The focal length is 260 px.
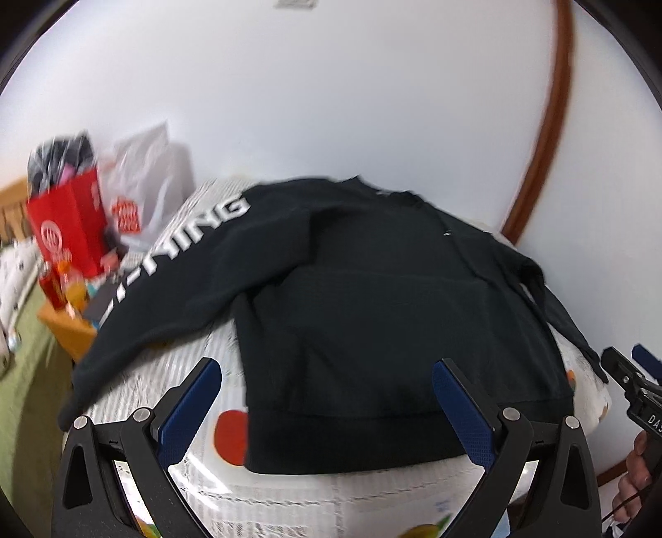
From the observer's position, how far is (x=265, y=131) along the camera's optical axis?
50.7 cm

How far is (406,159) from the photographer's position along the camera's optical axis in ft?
1.841

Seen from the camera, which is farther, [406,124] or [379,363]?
[406,124]

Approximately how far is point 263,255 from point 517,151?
76.2 cm

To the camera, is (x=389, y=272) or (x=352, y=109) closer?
(x=389, y=272)

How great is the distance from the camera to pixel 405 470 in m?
0.168

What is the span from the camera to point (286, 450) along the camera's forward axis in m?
0.159

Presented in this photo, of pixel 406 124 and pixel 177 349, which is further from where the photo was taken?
pixel 406 124

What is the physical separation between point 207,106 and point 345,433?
2.210 feet

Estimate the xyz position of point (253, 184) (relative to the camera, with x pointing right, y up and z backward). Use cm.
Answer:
(-17.1, 23.6, -54.8)

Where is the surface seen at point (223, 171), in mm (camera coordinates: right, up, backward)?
(-260, 288, -561)

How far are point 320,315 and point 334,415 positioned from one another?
10.9 cm

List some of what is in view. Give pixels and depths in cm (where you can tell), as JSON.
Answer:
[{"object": "lettered sleeve", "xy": [165, 265], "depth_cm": 29.7}, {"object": "red gift bag", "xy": [68, 232]}]

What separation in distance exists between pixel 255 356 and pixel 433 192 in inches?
24.72

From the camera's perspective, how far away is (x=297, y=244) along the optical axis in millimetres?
333

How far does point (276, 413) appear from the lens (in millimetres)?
172

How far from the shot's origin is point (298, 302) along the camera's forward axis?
0.279 metres

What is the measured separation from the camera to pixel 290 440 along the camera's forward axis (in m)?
0.165
